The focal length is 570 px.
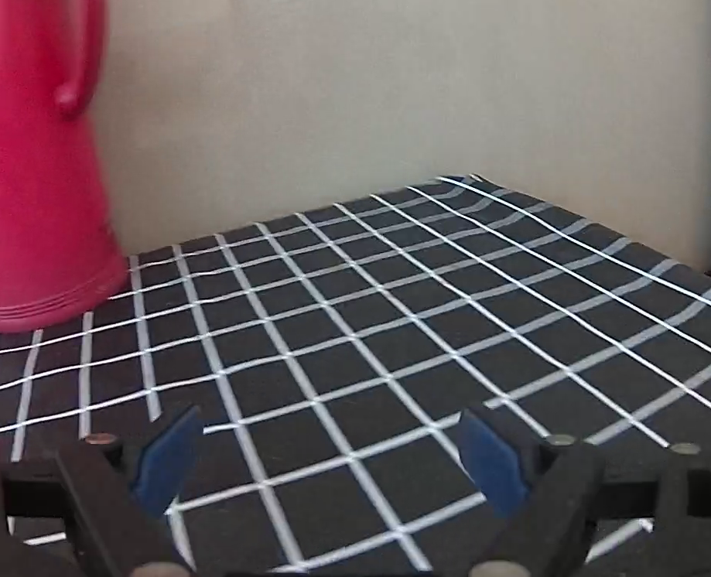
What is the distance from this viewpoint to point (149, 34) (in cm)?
44.0

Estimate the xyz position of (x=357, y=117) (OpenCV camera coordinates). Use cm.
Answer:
(0.3, -16.6, 54.2)

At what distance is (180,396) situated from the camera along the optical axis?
0.29 meters

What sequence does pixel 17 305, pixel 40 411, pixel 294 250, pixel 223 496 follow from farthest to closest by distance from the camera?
pixel 294 250 > pixel 17 305 > pixel 40 411 > pixel 223 496

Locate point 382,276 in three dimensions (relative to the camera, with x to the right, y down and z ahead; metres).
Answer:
(0.018, -0.008, 0.394)

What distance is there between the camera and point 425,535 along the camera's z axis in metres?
0.19

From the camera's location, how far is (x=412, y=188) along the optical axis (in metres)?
0.56

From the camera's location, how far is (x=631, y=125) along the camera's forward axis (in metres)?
0.69

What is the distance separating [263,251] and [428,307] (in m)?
0.17

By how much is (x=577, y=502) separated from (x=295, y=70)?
49.5 cm

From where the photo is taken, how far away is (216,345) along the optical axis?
33.3cm

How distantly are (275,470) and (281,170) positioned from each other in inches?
13.91

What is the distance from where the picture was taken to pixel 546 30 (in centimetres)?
59.3

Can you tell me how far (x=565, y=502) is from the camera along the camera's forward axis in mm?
73

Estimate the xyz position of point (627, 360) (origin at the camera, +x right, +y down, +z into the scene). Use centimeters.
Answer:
(13.9, 3.7, 27.0)

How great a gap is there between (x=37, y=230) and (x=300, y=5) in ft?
1.00

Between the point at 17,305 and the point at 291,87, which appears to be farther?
the point at 291,87

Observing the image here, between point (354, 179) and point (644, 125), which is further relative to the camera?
point (644, 125)

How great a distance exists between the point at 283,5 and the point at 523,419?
41.5cm

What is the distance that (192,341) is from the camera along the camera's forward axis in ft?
1.11

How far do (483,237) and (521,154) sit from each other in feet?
0.80

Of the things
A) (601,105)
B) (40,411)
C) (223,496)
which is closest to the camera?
(223,496)

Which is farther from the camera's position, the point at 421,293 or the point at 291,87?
the point at 291,87
